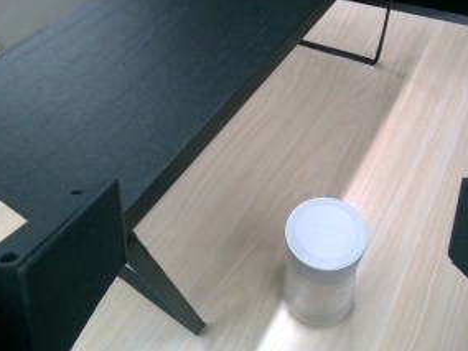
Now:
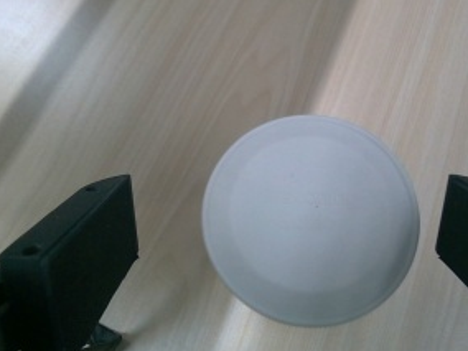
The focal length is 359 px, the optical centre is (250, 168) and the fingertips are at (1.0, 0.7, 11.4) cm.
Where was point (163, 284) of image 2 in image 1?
[234, 297]
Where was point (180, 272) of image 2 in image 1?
[245, 291]
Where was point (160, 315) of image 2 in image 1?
[230, 315]
